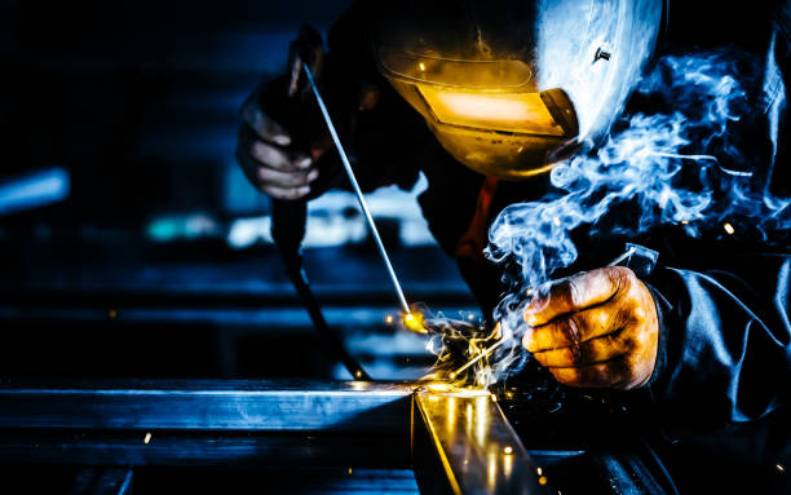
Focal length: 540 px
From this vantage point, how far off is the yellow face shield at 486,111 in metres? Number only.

0.471

